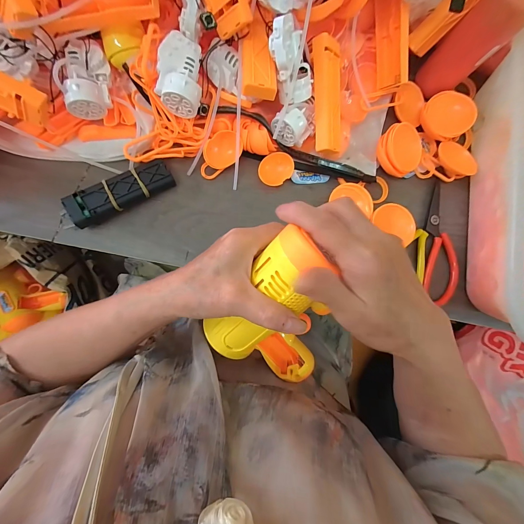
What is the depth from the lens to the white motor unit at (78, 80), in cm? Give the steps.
Edge pixels: (86, 39), (86, 120)
Real span across the view ~ 8.1 cm
Apparent span = 120 - 39 = 81 px
Focal length ~ 260 px
Depth = focal length * real span / apparent span = 260 * 8.1 / 81 = 26.0 cm
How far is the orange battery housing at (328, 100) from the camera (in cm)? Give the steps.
Edge pixels: (324, 32), (330, 153)
Real span across the view ~ 12.9 cm
Apparent span = sqrt((330 - 324)**2 + (153 - 32)**2) = 121 px
Depth = focal length * real span / apparent span = 260 * 12.9 / 121 = 27.7 cm
